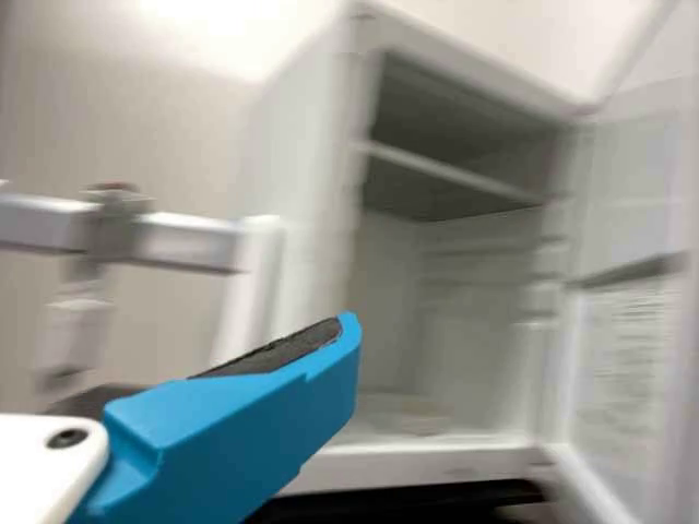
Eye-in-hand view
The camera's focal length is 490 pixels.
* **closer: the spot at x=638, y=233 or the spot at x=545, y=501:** spot at x=638, y=233
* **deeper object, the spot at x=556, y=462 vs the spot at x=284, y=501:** spot at x=556, y=462
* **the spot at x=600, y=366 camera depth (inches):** 17.9
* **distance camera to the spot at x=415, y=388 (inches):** 28.7
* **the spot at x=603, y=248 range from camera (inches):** 18.4
